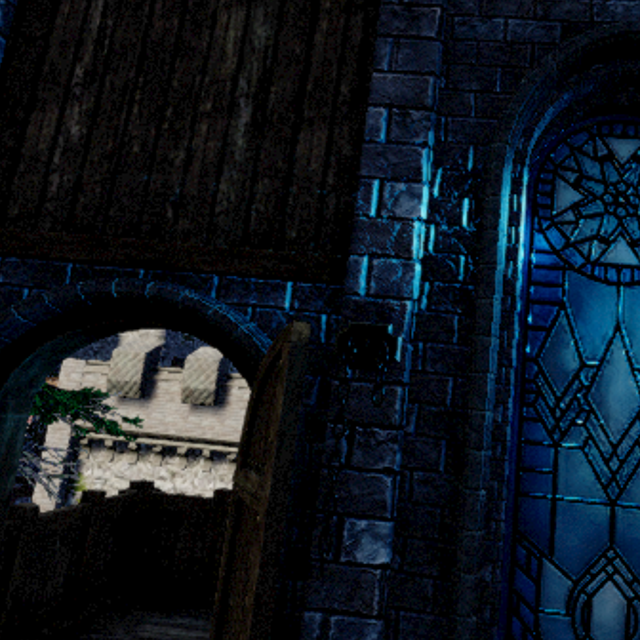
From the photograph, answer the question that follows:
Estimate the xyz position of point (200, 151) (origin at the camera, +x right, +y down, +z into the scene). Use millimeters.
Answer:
(-748, -1106, 4098)

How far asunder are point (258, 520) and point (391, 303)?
1.34 metres

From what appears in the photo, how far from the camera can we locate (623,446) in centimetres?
356

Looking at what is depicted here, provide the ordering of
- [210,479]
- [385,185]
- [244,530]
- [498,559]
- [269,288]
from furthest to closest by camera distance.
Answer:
[210,479], [269,288], [385,185], [244,530], [498,559]

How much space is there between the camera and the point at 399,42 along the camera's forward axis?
3778 millimetres

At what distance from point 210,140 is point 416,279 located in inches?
65.8

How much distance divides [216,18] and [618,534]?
13.9 feet

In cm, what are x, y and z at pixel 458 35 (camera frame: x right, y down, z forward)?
(90, -186, 377)

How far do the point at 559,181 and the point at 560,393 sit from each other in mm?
1423

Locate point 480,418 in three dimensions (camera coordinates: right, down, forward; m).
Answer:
(0.85, 0.51, 3.13)

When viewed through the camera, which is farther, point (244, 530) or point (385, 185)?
point (385, 185)

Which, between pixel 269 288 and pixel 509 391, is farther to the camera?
pixel 269 288

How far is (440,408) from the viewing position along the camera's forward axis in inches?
136

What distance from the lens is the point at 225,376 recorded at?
25.7 metres

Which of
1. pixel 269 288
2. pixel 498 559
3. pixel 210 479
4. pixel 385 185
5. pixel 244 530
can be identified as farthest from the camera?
pixel 210 479

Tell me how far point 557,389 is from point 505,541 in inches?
38.3

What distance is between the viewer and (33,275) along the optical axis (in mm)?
4232

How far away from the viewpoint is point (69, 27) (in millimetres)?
4447

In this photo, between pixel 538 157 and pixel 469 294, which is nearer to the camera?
pixel 469 294

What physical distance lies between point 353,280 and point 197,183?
4.12ft

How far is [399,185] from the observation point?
3.64 meters

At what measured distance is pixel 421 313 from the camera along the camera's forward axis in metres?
3.56

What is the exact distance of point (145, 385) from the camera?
26288mm
